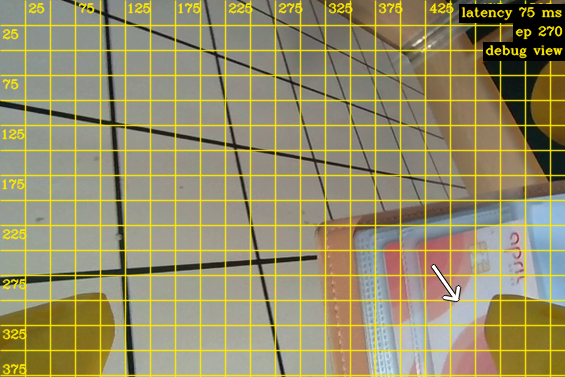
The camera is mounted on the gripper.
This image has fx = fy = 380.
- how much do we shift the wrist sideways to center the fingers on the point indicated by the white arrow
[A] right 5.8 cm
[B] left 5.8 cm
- A
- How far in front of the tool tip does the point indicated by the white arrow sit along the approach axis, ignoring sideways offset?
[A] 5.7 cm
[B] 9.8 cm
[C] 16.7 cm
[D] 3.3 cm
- D
